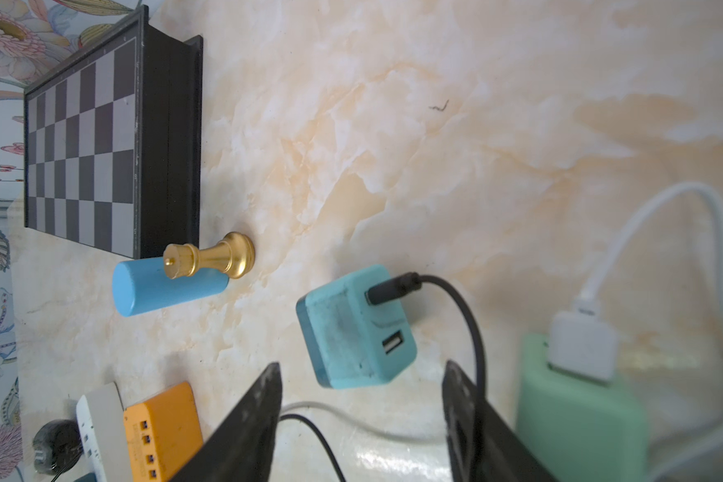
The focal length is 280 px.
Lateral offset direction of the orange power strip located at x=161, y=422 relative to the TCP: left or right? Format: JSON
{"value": "left"}
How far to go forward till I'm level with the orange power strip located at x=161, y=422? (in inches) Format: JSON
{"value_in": 2.2}
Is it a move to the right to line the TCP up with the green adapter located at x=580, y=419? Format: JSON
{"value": true}
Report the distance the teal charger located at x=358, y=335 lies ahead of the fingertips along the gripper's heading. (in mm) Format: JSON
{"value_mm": 14}
